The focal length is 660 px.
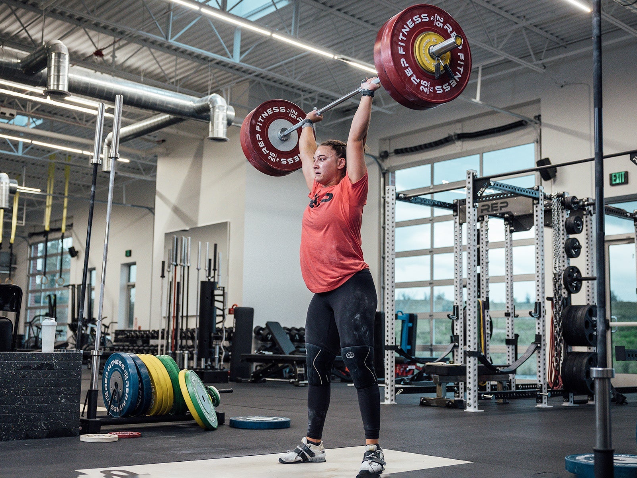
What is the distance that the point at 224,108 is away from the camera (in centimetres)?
834

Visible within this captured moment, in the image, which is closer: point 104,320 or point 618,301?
point 618,301

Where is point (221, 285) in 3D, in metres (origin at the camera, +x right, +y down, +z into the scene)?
(-1.55, 0.73, 10.50)

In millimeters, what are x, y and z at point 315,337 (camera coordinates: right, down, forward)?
(-9, 358, 2393)

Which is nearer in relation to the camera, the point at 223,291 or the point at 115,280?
the point at 223,291

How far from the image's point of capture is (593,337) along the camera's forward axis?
5.57m

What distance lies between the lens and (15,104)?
10942 mm

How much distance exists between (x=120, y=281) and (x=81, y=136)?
344 centimetres

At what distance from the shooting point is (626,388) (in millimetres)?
6649

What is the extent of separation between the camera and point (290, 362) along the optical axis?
28.4ft

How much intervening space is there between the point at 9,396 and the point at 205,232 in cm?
834

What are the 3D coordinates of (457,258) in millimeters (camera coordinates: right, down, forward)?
(1287, 182, 6063)

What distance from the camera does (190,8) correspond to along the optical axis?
21.4ft

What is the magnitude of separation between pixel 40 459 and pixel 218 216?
28.2 feet

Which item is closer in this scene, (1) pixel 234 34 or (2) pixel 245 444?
(2) pixel 245 444

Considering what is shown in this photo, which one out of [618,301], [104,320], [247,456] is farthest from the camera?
[104,320]

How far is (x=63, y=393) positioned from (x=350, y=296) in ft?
5.18

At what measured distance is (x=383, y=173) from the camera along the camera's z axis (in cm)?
1101

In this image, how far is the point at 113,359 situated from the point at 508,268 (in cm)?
384

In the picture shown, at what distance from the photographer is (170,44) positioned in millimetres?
8626

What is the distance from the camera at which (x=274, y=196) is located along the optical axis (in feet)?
35.1

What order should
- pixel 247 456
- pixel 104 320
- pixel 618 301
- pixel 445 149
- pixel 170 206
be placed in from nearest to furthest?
pixel 247 456, pixel 618 301, pixel 445 149, pixel 170 206, pixel 104 320

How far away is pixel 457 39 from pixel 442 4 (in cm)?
562
